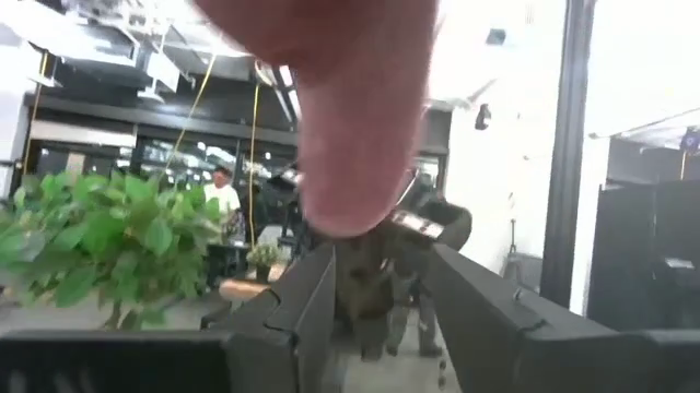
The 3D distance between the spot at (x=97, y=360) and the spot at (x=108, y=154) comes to 4.95 m.
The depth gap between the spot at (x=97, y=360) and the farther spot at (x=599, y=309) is 2.52 m.
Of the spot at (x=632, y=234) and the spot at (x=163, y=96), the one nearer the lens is the spot at (x=632, y=234).
